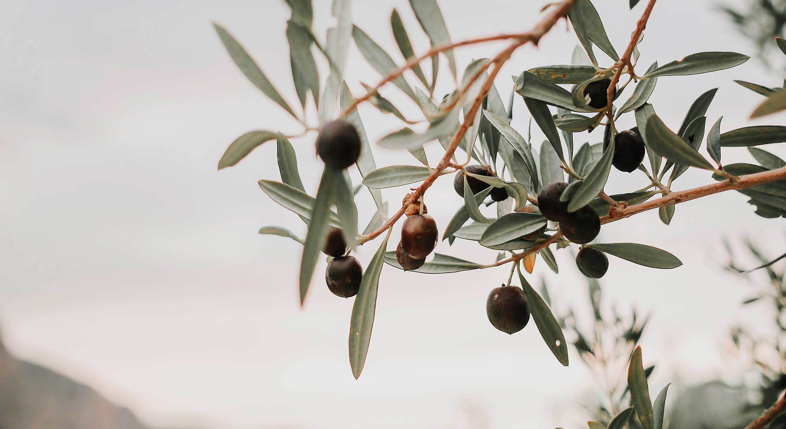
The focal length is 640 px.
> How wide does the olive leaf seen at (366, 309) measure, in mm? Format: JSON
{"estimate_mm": 9}
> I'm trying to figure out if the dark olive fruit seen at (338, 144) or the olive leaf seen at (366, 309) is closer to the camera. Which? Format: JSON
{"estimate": "dark olive fruit"}
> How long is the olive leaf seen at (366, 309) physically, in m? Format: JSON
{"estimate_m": 0.062}
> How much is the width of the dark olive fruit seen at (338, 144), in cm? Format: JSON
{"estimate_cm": 1.5}
